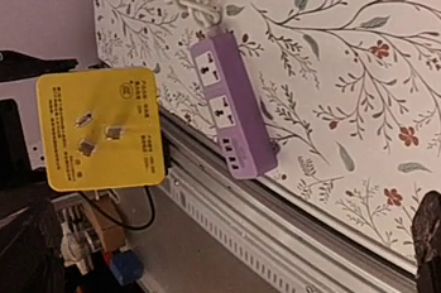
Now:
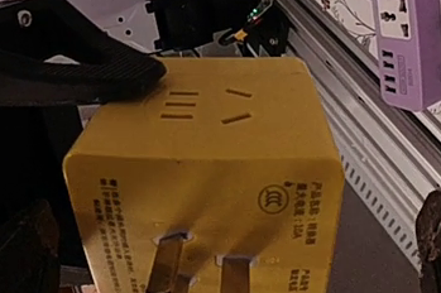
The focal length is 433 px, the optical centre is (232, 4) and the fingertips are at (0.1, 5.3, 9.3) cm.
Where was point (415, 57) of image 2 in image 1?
[241, 137]
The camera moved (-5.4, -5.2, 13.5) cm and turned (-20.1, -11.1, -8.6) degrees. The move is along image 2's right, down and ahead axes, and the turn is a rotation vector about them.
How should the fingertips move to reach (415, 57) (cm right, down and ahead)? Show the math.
Match in image 1: (241, 137)
Lens distortion: too large to triangulate
Estimated depth ≈ 31.0 cm
Right of the camera ≈ 14.0 cm
Down from the camera ≈ 4.1 cm
From the fingertips = (right, down, depth) − fingertips = (14.0, 4.1, 31.0) − (0.1, 5.3, 9.3) = (13.9, -1.2, 21.7) cm
If I closed now, would that point be between the fingertips? no
